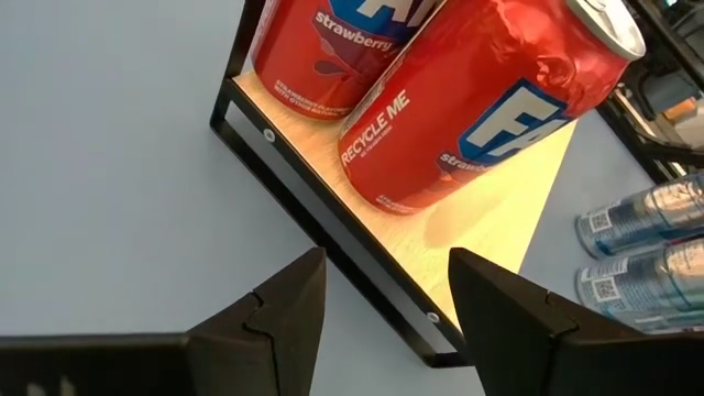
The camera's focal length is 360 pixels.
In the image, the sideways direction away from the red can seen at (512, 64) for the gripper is left.
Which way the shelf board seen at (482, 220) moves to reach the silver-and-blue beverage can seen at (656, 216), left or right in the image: right.
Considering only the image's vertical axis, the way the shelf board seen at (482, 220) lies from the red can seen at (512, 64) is down.
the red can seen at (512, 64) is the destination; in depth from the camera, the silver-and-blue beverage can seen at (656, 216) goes closer
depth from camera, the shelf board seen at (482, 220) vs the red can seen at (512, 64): farther
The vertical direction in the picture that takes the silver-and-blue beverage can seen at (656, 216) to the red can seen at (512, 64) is up.
